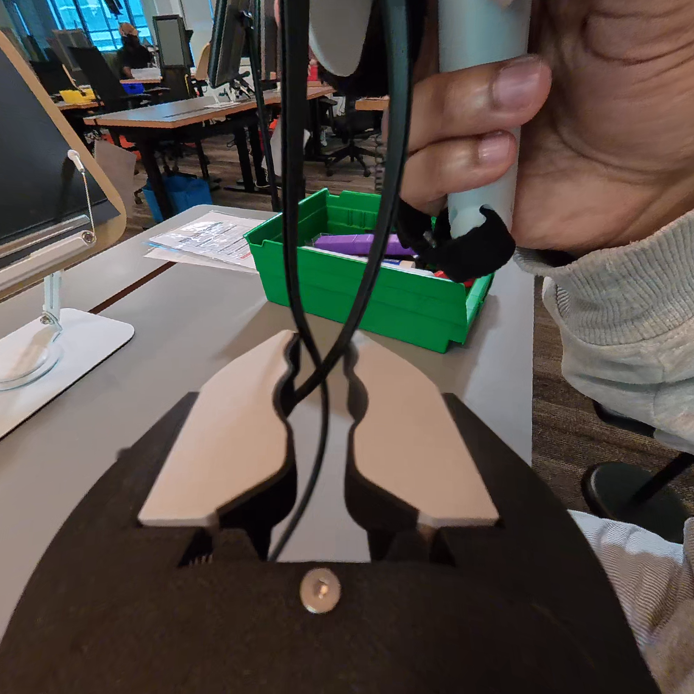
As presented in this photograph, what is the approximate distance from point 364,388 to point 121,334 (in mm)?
461

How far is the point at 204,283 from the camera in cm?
54.4

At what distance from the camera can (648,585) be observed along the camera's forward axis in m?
0.295

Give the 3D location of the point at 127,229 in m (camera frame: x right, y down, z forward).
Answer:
(-1.707, -0.898, 2.571)

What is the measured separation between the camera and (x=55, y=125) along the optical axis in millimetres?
342

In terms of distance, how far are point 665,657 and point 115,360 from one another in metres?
0.560

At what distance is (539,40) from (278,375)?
137 mm

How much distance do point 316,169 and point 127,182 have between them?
2.041 m

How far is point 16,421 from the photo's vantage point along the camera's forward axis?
329mm

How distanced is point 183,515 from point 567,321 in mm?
223

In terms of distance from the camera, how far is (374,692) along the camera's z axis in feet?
0.131

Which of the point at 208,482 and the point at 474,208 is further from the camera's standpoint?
the point at 474,208

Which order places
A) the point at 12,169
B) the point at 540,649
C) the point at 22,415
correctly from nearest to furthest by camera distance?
the point at 540,649 → the point at 12,169 → the point at 22,415

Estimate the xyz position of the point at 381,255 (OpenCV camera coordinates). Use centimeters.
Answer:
(0.9, -2.6, 9.9)

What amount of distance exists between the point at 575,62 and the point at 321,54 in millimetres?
79

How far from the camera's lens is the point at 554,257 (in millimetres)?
175

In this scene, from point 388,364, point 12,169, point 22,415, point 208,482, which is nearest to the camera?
point 208,482

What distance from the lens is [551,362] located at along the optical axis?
1455 millimetres

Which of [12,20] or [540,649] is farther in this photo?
[12,20]

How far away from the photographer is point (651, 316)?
171mm

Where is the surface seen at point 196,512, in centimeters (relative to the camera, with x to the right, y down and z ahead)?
(-2.9, 3.1, 6.2)

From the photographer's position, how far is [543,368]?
1.430 metres

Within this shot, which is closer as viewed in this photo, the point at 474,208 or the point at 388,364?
the point at 388,364
